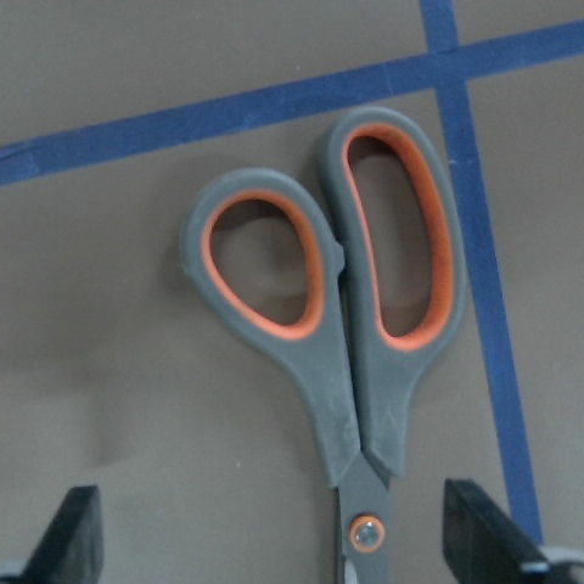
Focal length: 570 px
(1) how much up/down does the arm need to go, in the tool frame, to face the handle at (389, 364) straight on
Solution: Just 38 millimetres up.
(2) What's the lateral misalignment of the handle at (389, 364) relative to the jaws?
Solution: 34 millimetres to the right.
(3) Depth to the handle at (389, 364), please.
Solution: Estimated at 160 millimetres.
